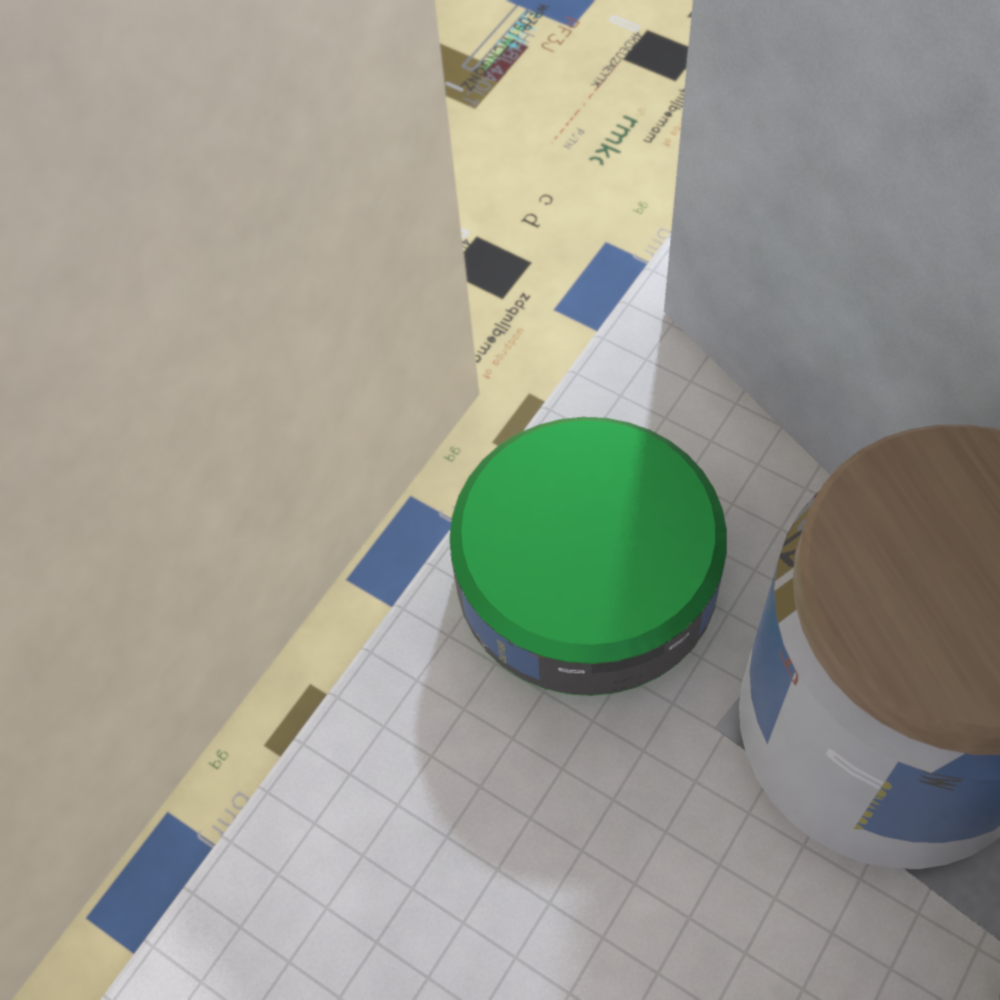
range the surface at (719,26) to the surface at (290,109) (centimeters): 46
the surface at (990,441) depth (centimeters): 33
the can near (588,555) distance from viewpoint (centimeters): 40
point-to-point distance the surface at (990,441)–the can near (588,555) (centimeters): 12
